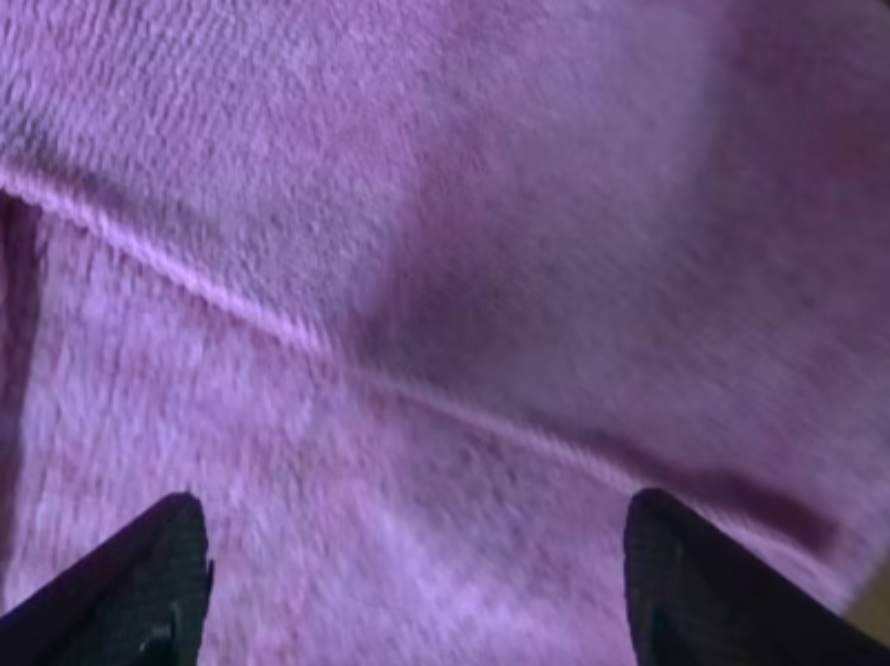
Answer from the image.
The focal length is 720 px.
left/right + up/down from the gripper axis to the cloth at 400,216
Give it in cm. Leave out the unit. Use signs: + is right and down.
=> -0.1, -2.7
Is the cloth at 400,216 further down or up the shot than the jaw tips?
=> up
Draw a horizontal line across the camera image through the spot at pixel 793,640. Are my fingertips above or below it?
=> above
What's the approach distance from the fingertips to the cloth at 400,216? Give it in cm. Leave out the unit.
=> 5.4
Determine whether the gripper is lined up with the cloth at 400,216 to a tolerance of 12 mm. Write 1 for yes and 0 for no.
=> 0
